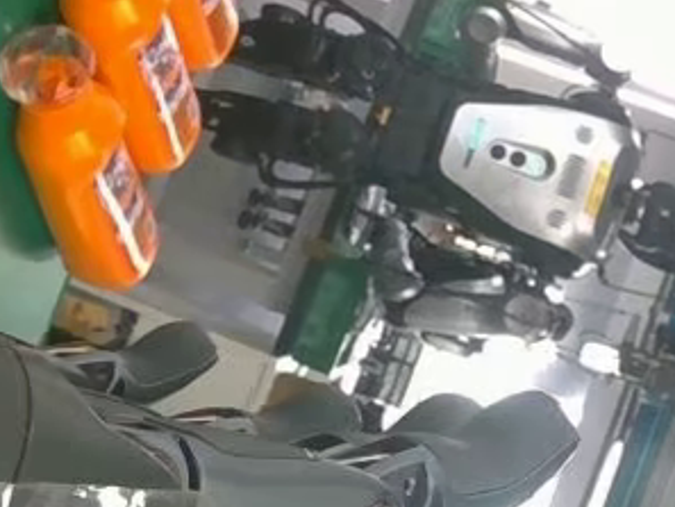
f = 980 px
(1) What is the depth value of the point at (510,148) (m)?
Solution: The camera sees the point at (510,148) at a depth of 1.70m.
(2) What's farther from the viewpoint: the point at (292,344) or the point at (505,30)?
Solution: Comparing how far the point at (292,344) and the point at (505,30) are from the camera, the farther is the point at (292,344).
(3) What's the depth of the point at (553,171) in this frame (m)?
Solution: From the lens, the point at (553,171) is about 1.70m away.
(4) What is the Euclidean distance between the point at (510,148) and the point at (292,344) (m)?
Solution: distance from the point at (510,148) to the point at (292,344) is roughly 0.70m
(5) Report the point-to-point distance between the point at (553,171) and the point at (505,30). Use m.
Solution: The segment joining the point at (553,171) and the point at (505,30) has a length of 0.32m.
